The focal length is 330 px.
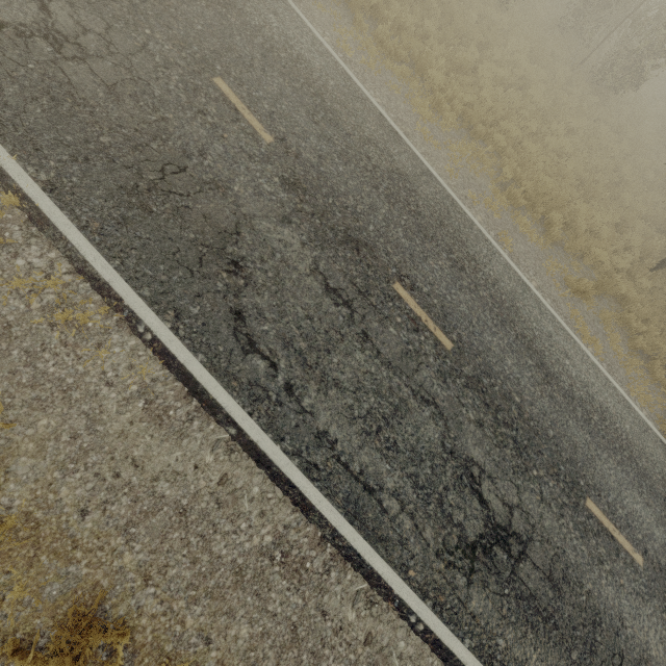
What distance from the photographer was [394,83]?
9.09 meters

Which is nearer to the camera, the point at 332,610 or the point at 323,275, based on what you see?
the point at 332,610

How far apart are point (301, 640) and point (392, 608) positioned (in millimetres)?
1330

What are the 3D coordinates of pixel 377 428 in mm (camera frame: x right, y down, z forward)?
(693, 1492, 5219)

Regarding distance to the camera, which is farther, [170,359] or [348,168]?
[348,168]

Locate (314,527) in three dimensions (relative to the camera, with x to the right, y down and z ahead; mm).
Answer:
(-248, 2648, 4543)

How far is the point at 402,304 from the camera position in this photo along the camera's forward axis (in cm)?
620

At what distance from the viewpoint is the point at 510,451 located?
616 cm

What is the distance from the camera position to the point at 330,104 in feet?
23.9

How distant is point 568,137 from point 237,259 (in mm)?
14622

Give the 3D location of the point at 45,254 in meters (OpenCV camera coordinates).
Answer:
(-3.68, -1.00, 4.25)

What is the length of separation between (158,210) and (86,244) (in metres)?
1.05

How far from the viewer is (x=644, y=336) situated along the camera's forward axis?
10.4 meters

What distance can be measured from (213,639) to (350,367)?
369 cm

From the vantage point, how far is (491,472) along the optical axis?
19.1 feet

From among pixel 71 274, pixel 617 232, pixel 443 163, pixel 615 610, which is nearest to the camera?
pixel 71 274

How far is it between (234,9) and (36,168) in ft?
18.1

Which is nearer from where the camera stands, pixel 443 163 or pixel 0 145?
pixel 0 145

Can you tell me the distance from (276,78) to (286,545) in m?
8.33

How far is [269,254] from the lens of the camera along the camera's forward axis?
5.38 m

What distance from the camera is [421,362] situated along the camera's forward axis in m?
5.96

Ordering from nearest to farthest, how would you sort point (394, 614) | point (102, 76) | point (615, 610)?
point (394, 614)
point (102, 76)
point (615, 610)

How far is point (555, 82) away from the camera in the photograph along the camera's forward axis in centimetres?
1412
